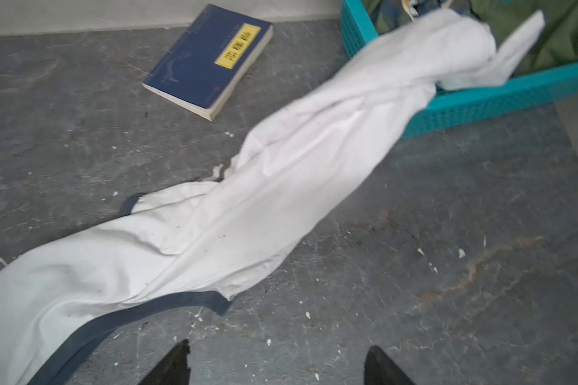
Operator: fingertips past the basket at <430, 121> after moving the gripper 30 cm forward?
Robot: yes
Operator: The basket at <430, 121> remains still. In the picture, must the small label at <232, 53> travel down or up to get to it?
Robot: down
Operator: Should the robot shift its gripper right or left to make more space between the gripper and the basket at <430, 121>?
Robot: left
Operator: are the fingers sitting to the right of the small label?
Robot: yes
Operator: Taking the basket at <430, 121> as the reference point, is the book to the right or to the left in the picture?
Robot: left
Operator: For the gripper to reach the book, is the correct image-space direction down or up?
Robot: up
